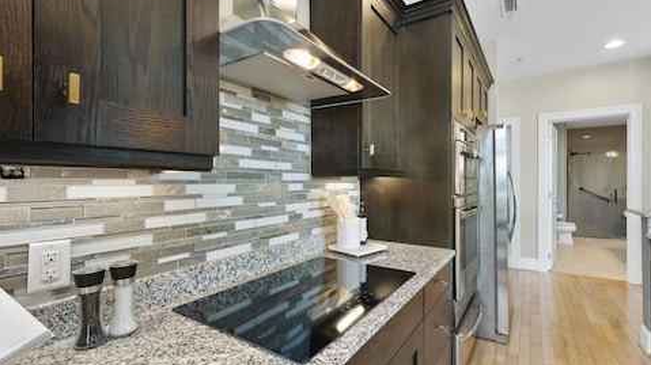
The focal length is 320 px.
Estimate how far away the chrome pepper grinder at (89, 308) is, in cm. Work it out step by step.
Endpoints: (88, 268), (89, 348)
Actual size ≈ 18.5 cm
Size in pixels = sqrt((89 - 88)^2 + (348 - 268)^2) = 80 px
Distance from the camera = focal length * actual size / size in pixels = 320 * 18.5 / 80 = 74.0 cm
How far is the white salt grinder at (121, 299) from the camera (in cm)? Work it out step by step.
Endpoints: (123, 261), (122, 336)
Actual size ≈ 18.7 cm
Size in pixels = sqrt((123 - 122)^2 + (336 - 261)^2) = 75 px
Distance from the camera = focal length * actual size / size in pixels = 320 * 18.7 / 75 = 79.8 cm
